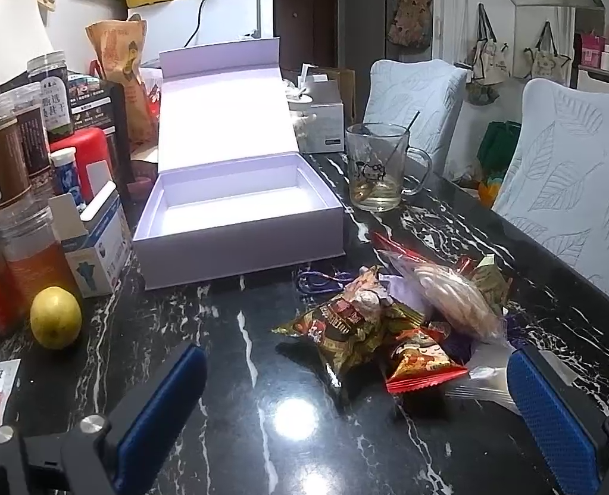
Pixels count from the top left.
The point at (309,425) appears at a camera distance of 22.0 centimeters.
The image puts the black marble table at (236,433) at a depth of 21.6 centimeters.
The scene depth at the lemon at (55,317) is 26.4 centimeters.
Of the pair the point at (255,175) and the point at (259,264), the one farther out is the point at (255,175).
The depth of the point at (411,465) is 18.5 centimeters.
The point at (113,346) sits 28.7 centimeters from the camera.
